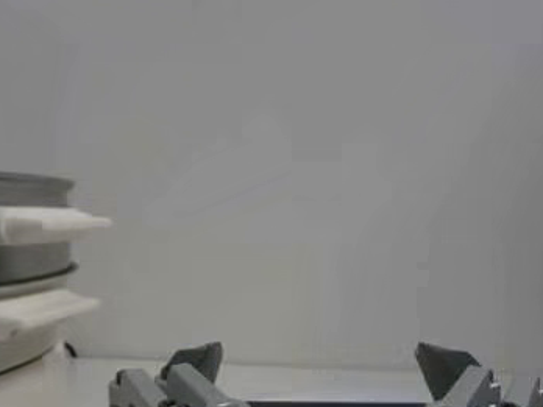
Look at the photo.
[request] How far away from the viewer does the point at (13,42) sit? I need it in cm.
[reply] ~70.2 centimetres.
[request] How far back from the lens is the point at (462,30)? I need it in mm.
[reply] ~613 millimetres.
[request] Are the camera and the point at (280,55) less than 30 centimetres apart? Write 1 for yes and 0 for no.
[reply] 0
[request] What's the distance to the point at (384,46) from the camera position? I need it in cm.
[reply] ~62.7 centimetres.
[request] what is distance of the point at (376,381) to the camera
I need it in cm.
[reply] ~59.1 centimetres.
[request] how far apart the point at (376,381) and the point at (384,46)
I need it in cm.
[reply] ~40.5 centimetres.
